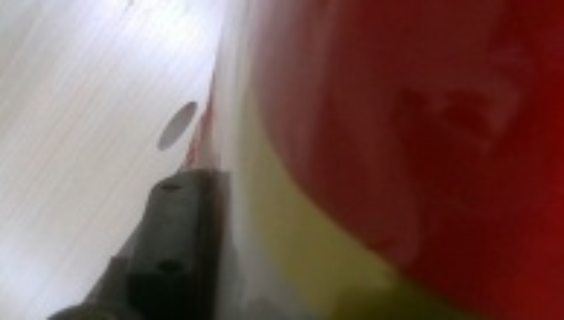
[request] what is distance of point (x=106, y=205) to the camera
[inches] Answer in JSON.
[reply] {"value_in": 15.6}
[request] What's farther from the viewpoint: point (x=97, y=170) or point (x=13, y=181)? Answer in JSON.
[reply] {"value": "point (x=97, y=170)"}
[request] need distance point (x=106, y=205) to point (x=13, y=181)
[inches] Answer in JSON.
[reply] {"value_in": 4.2}
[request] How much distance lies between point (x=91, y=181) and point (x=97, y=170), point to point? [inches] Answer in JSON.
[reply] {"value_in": 0.3}
